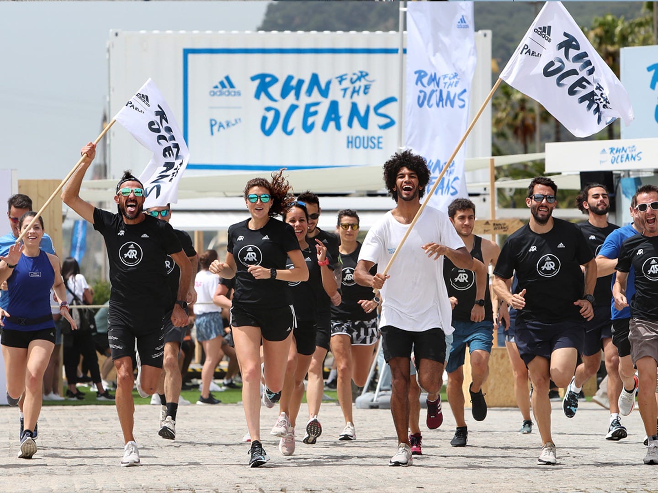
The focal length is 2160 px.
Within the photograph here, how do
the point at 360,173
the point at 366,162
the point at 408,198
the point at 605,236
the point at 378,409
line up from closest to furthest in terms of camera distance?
the point at 408,198 < the point at 605,236 < the point at 378,409 < the point at 360,173 < the point at 366,162

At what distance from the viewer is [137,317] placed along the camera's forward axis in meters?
15.8

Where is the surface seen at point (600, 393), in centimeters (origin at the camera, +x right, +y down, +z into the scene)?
(348, 189, 2775)

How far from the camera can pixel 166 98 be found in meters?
39.6

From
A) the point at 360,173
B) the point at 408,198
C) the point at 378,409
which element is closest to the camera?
the point at 408,198

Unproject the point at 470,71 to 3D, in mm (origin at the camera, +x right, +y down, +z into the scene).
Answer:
(1912, -2363, 29203)

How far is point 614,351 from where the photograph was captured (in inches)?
813

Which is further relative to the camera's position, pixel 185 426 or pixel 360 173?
pixel 360 173

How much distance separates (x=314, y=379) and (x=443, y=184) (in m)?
8.96

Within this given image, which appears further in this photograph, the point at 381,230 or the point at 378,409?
the point at 378,409

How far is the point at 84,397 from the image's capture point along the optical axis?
30812 mm

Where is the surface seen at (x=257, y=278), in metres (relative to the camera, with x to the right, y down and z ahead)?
(-0.52, 0.23, 15.59)

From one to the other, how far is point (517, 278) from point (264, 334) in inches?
78.6

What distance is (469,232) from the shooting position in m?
19.6

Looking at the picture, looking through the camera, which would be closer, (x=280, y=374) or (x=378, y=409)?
(x=280, y=374)

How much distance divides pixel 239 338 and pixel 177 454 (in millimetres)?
1883

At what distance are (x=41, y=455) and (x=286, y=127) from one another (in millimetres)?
23637

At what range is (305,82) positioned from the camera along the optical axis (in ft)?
133

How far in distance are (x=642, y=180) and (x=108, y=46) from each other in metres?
12.9

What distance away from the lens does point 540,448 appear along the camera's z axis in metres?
18.1

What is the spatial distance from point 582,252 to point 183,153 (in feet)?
14.8

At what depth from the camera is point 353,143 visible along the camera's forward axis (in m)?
40.6

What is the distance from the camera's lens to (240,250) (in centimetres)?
1603
